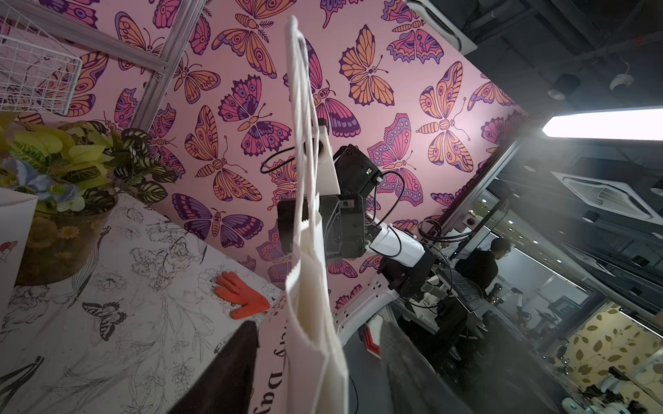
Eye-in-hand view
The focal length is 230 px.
- What is the distance between the camera and the spot at (416, 244)?
- Approximately 494 mm
- What is the distance between the camera and the spot at (411, 155)?
- Approximately 747 mm
- What is the distance between the camera and the spot at (402, 90)?
- Approximately 699 mm
- What is the distance between the camera and the spot at (347, 95)?
- Approximately 704 mm
